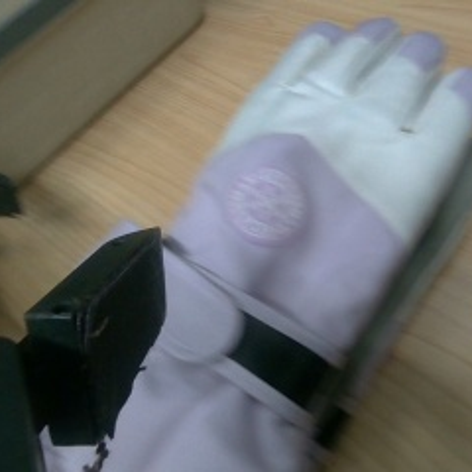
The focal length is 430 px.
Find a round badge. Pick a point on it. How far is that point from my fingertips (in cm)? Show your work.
Where the fingertips would meet: pixel (315, 268), depth: about 11.2 cm
Round badge: pixel (266, 205), depth: about 16.2 cm
Forward = object depth - fingertip depth = 16.2 - 11.2 = 5.0 cm
Right of the fingertips: about -1.5 cm
Down from the fingertips: about -2.0 cm
Total distance = sqrt(forward^2 + right^2 + down^2) = sqrt(5.0^2 + (-1.5)^2 + (-2.0)^2) = 5.6 cm
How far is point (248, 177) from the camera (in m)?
0.17
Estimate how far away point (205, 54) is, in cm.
33.1
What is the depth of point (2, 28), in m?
0.25
